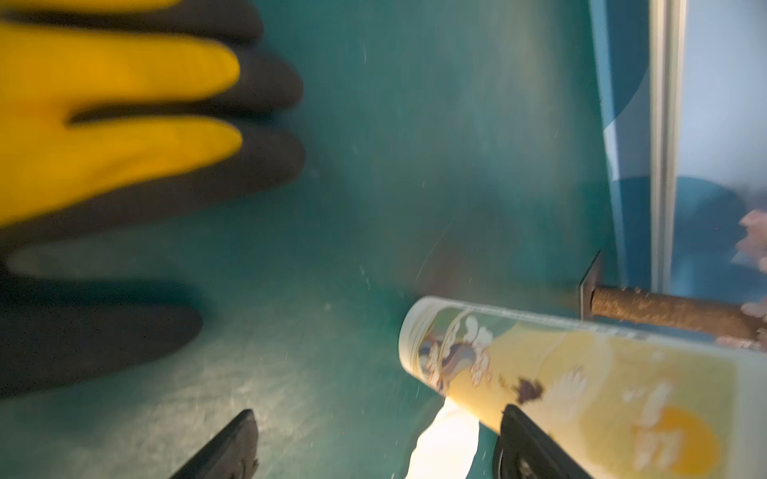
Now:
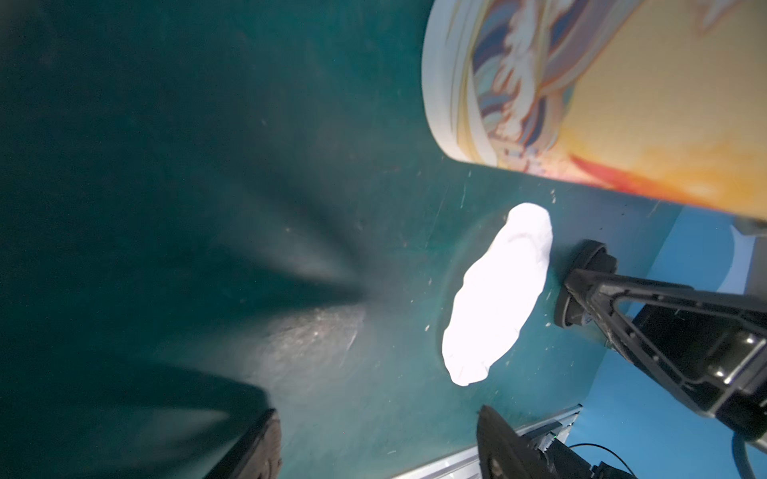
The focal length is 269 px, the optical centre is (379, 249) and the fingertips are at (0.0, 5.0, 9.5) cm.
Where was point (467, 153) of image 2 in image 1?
[417, 370]
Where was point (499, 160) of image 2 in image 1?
[427, 382]
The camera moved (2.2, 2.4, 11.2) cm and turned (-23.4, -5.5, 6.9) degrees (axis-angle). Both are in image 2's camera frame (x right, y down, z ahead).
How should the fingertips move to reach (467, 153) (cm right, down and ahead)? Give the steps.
Match in image 1: (417, 370)
Lens distortion: small, but non-square pixels can throw off triangulation
Estimated depth ~ 9.5 cm
Right of the camera ~ 3.1 cm
Down from the camera ~ -3.2 cm
From the fingertips = (right, down, depth) - fingertips = (3.1, -3.2, 9.5) - (0.0, 5.0, 9.5) = (3.1, -8.2, 0.0) cm
Is that point where the fingertips would close? no
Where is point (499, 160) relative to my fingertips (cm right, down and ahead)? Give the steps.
Match in image 1: (427, 382)
Lens distortion: small, but non-square pixels can throw off triangulation
Estimated depth ~ 8.6 cm
Right of the camera = (x - centre x) * depth / focal length = (499 - 379) * 8.6 / 269 = 3.8 cm
Down from the camera = (y - centre y) * depth / focal length = (160 - 249) * 8.6 / 269 = -2.8 cm
From the fingertips = (right, down, depth) - fingertips = (3.8, -2.8, 8.6) - (0.0, 5.0, 9.5) = (3.8, -7.8, -0.9) cm
Is that point where the fingertips would close? no
